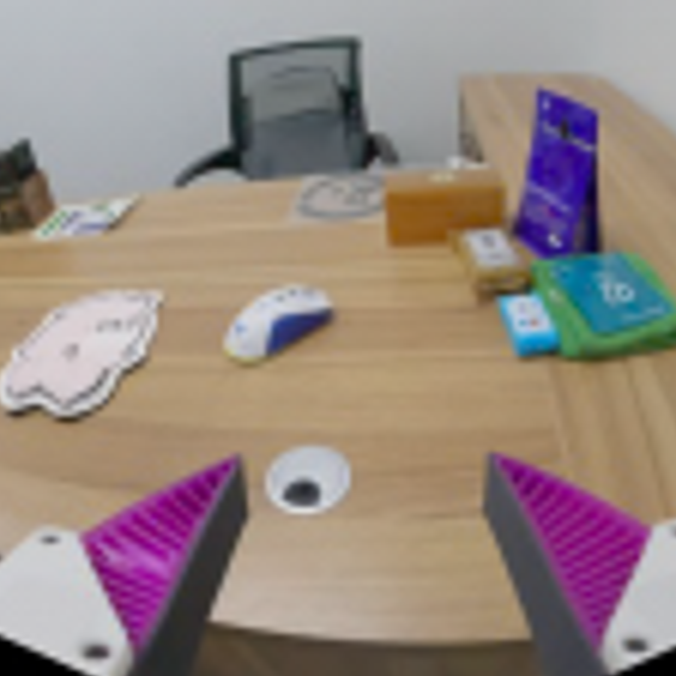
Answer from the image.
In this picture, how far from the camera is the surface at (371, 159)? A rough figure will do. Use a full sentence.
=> The distance from the camera to the surface at (371, 159) is 1.47 m.
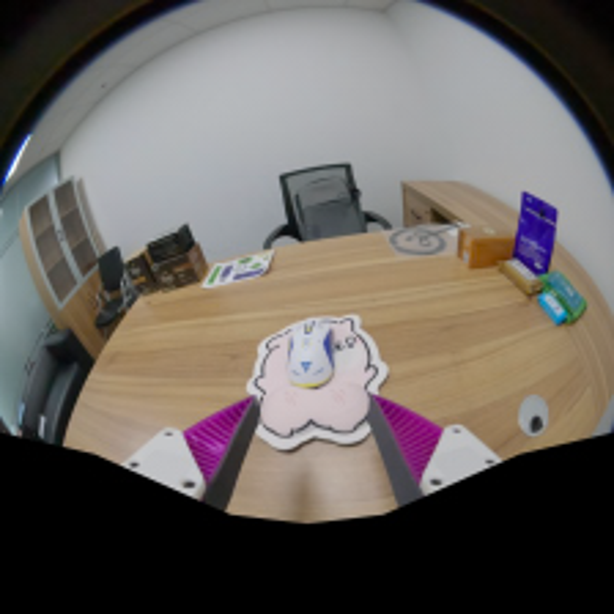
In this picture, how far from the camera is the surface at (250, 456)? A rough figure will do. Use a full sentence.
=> The distance from the camera to the surface at (250, 456) is 0.26 m.
